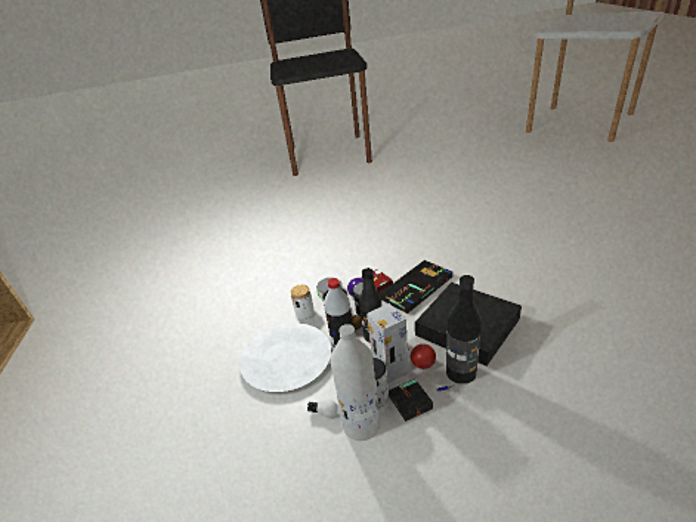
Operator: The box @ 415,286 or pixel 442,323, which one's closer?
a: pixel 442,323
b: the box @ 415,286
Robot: a
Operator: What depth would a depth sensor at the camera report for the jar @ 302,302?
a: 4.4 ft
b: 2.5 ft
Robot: a
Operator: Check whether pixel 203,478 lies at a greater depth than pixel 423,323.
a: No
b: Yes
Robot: a
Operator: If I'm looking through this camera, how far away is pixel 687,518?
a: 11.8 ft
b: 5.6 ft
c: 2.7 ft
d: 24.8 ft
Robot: c
